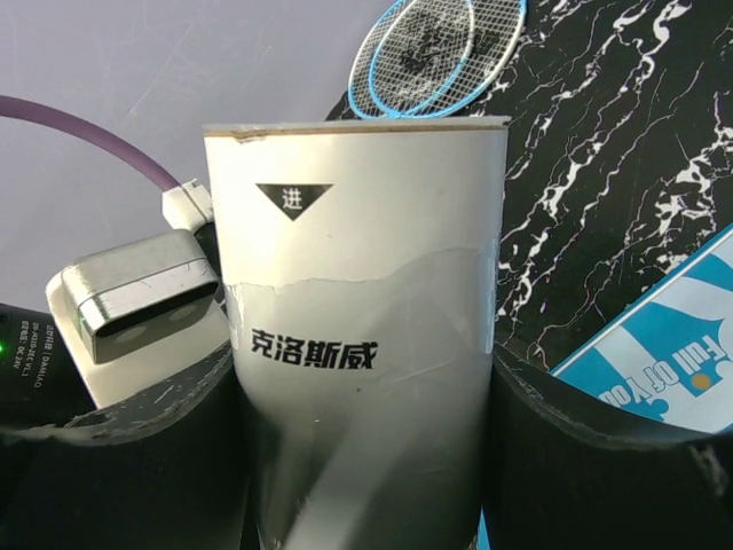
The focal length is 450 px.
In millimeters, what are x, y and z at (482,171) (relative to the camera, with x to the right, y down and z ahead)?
(21, -20, 83)

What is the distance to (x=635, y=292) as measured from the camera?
1.272 ft

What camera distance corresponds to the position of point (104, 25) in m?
0.515

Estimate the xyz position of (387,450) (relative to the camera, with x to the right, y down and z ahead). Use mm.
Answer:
(3, 34, 88)

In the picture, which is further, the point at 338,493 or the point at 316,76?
the point at 316,76

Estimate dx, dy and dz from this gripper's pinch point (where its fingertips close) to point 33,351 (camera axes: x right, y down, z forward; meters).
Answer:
(-0.144, 0.011, 0.042)

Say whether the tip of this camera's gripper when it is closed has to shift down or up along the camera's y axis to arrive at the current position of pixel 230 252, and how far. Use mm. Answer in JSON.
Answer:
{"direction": "up", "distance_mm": 25}

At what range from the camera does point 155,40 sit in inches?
21.75

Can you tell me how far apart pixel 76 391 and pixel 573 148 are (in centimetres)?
47.4

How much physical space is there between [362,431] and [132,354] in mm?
115

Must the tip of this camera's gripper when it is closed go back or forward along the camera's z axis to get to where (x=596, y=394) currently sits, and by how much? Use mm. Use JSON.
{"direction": "forward", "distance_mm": 215}

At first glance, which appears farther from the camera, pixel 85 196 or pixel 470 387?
pixel 85 196

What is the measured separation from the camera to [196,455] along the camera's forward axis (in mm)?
84

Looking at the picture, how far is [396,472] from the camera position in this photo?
0.294ft

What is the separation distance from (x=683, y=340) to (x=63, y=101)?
68.8cm

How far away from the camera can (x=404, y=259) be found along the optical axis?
0.078 metres

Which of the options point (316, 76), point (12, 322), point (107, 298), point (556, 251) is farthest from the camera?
point (316, 76)

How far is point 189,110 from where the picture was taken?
0.618 m

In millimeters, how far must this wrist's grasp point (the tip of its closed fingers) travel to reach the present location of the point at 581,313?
320

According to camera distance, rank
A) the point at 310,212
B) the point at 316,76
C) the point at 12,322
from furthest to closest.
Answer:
the point at 316,76
the point at 12,322
the point at 310,212

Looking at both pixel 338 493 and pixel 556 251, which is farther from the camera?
pixel 556 251

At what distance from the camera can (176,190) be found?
16.3cm

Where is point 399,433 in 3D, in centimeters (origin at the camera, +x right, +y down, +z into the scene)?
(0.5, 3.0, 8.7)

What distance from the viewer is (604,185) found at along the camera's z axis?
43.5 centimetres

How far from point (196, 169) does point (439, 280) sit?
2.183 ft

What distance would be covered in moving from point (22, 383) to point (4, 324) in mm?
26

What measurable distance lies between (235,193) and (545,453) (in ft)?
0.235
